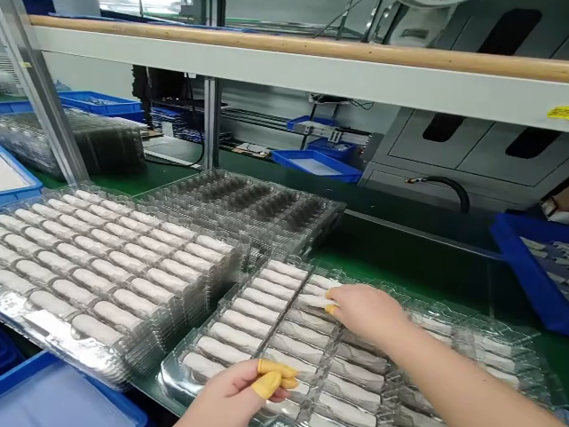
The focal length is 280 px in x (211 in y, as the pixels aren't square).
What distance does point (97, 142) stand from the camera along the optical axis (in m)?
0.949

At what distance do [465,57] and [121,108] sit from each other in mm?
2135

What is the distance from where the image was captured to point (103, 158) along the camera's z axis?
956 millimetres

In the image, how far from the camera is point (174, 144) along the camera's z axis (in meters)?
1.600

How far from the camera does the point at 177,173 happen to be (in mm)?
1121

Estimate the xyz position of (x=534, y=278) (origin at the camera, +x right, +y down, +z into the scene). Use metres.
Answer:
(0.603, 0.220, 0.746)

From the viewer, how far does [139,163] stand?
1.053m

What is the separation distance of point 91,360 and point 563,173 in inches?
72.43

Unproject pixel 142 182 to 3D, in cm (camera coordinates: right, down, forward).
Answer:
(-55.0, -15.4, 103.3)

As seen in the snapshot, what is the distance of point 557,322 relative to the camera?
630 millimetres

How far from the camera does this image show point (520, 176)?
4.655 ft

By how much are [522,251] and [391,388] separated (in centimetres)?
71.2

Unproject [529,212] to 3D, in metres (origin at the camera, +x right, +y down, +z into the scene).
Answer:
(1.124, 0.021, 1.493)

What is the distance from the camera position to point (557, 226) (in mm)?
1218

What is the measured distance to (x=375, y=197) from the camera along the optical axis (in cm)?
153.4

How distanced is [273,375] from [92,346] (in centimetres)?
24.2
